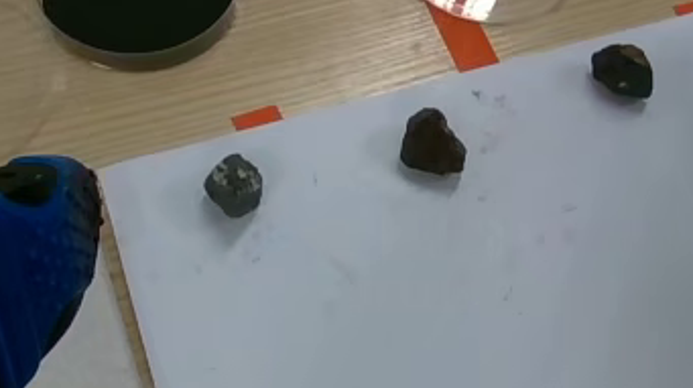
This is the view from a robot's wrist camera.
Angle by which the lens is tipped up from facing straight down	26 degrees
